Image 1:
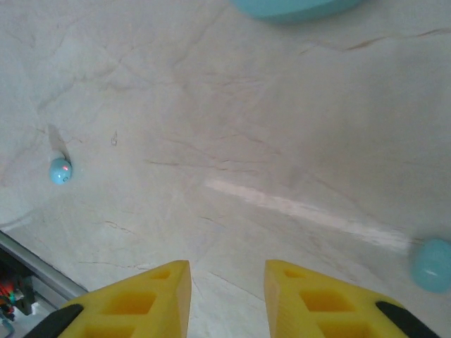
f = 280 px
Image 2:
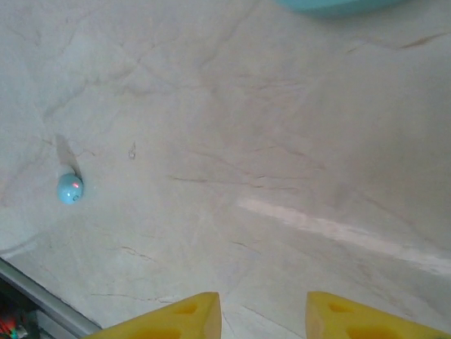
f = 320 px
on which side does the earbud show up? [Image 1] left
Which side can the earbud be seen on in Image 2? left
